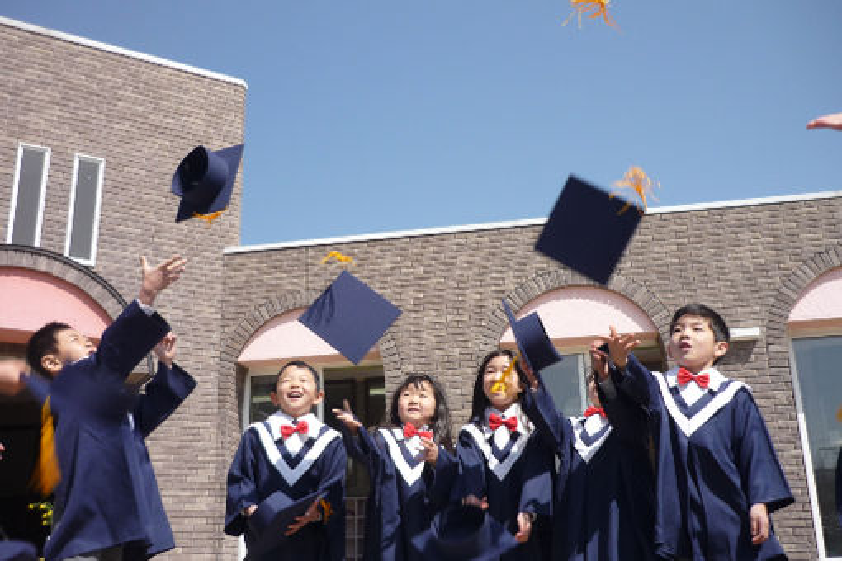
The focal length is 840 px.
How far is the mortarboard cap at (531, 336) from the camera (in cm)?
394.3
